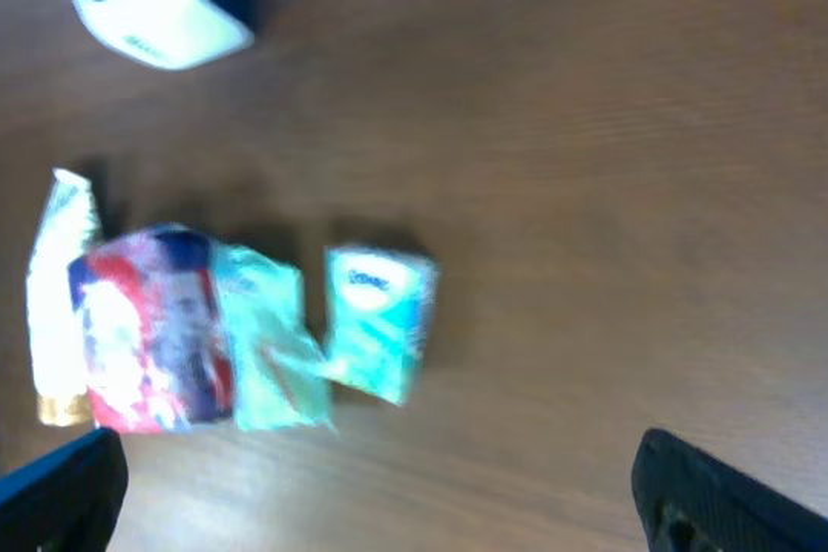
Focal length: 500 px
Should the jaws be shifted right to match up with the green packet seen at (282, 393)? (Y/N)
N
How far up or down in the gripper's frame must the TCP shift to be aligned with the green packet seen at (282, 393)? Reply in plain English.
The TCP, moving up or down in the end effector's frame to center on the green packet seen at (282, 393), needs to go 0.115 metres down.
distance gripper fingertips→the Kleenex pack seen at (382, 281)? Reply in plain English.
Straight-line range from the fingertips to the Kleenex pack seen at (382, 281): 0.162 metres.
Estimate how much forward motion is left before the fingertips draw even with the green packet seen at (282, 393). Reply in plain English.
Ignoring sideways offset, the green packet seen at (282, 393) is ahead of the fingertips along the gripper's pointing direction by 0.166 metres.
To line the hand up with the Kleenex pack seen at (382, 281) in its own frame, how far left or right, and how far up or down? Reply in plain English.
To center the Kleenex pack seen at (382, 281) on the tool axis, the gripper moves 0.004 metres right and 0.037 metres down.
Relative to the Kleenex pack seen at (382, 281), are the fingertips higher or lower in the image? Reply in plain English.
The fingertips are lower in the image.
